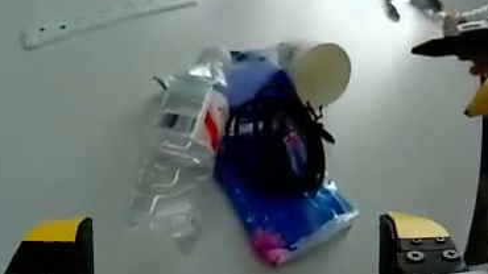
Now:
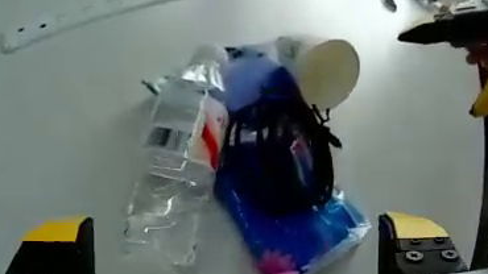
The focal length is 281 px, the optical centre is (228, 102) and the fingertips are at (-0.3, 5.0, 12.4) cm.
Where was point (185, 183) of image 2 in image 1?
[190, 159]
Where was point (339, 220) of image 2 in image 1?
[327, 205]
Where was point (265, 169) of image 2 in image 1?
[260, 157]
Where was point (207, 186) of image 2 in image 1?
[208, 168]
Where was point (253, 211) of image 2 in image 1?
[249, 193]
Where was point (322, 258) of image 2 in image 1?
[310, 239]
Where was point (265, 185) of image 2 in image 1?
[260, 170]
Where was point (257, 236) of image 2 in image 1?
[251, 215]
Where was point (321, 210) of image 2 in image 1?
[311, 196]
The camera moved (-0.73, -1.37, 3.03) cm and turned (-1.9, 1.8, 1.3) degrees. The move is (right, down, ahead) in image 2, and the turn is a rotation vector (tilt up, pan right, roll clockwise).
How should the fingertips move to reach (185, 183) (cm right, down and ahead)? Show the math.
In image 1: (190, 159)
Lens distortion: small
Without the rotation = (190, 159) rotated by (1.9, -1.8, -1.3) degrees = (182, 151)
Disparity in y = 151 - 183 = -32 px
Pixels from centre = 151 - 102 = 49 px
Depth = (focal length * move down - pixels from centre * move ahead) / disparity = (281 * (-1.37) - 49 * 3.03) / (-32) = (-384.97 - 148.47) / (-32) = -533.44 / (-32) = 16.7 cm
Right of the camera ~ -2.6 cm
Down from the camera ~ 5.0 cm
From the fingertips = (right, down, depth) - fingertips = (-2.6, 5.0, 16.7) - (-0.3, 5.0, 12.4) = (-2.3, 0.0, 4.3) cm
Between the fingers? no
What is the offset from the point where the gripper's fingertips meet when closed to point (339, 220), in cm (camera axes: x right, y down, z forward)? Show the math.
In image 1: (327, 205)
Lens distortion: too large to triangulate
Estimated depth ~ 20.6 cm
Right of the camera ~ 9.2 cm
Down from the camera ~ 9.8 cm
From the fingertips = (right, down, depth) - fingertips = (9.2, 9.8, 20.6) - (-0.3, 5.0, 12.4) = (9.5, 4.8, 8.2) cm
Between the fingers? no
